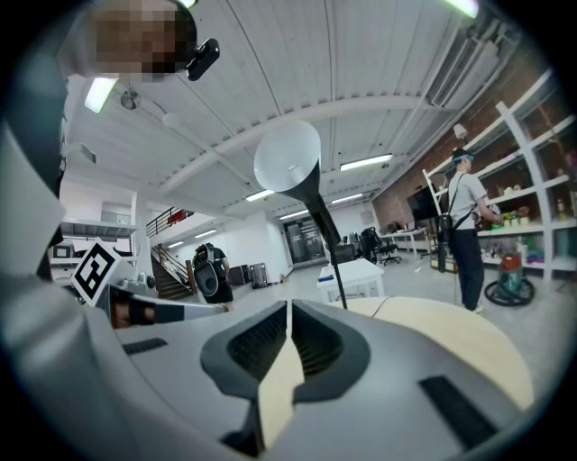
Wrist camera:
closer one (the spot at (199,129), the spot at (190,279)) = the spot at (199,129)
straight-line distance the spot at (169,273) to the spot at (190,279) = 1.24 metres
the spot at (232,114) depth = 1.31 metres
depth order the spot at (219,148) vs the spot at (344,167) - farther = the spot at (344,167)
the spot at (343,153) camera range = 2.69 metres
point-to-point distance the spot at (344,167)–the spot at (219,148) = 2.37 metres
